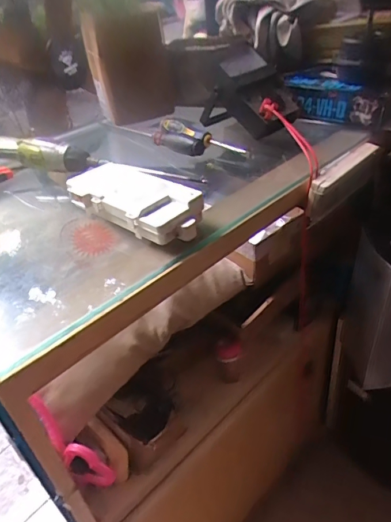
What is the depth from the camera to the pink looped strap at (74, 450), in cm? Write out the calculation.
Edges: (29, 397), (107, 486)
True size across the line of sight ≈ 14.8 cm
Apparent size = √((107 - 29)² + (486 - 397)²) = 118 px
Focal length ≈ 420 px
Distance from the camera = focal length · true size / apparent size = 420 · 14.8 / 118 = 52.7 cm
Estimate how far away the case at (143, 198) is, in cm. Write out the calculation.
Edges: (66, 181), (197, 228)
True size across the line of sight ≈ 16.9 cm
Apparent size = √((197 - 66)² + (228 - 181)²) = 139 px
Distance from the camera = focal length · true size / apparent size = 420 · 16.9 / 139 = 51.1 cm
